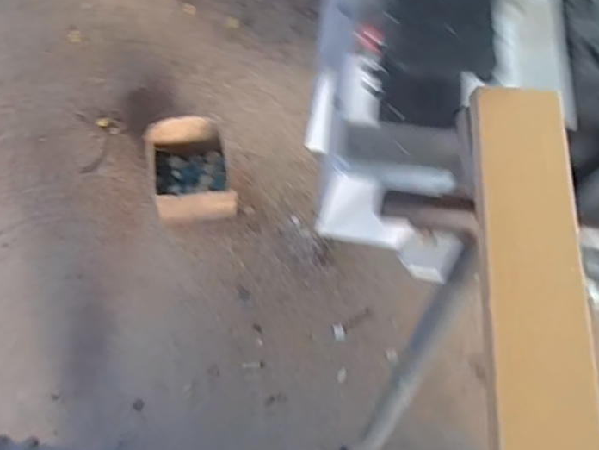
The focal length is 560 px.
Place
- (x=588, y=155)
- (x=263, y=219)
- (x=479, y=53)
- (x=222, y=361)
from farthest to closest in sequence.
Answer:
(x=263, y=219), (x=222, y=361), (x=588, y=155), (x=479, y=53)

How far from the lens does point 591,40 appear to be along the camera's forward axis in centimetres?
54.3

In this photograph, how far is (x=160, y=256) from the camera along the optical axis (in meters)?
1.344

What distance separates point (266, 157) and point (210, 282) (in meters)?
0.372

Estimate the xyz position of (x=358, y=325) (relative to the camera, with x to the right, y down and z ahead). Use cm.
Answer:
(12.3, 22.3, 134.9)

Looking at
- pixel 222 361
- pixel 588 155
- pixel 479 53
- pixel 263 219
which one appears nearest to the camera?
pixel 479 53

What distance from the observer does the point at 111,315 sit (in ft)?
4.188

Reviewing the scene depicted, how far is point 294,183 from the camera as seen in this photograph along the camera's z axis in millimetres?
1472

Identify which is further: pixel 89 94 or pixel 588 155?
pixel 89 94

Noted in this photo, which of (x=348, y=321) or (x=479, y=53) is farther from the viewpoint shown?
(x=348, y=321)

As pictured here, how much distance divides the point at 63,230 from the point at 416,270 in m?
0.923

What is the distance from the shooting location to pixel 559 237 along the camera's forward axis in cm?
42.7

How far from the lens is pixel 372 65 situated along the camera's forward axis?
488mm

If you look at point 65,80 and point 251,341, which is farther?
point 65,80

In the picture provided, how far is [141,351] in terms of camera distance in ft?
4.134

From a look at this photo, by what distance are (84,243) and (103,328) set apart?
214 mm

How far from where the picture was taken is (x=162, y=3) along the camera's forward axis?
1.657 meters

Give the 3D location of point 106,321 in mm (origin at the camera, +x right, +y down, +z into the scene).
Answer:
(-451, 225, 1269)

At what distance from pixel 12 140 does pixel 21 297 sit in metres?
0.440

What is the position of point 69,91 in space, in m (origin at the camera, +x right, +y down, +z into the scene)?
(-0.676, -0.390, 1.529)

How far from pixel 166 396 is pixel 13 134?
0.810 m

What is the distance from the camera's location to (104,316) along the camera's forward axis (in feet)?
4.177

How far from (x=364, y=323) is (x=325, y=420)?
226 mm
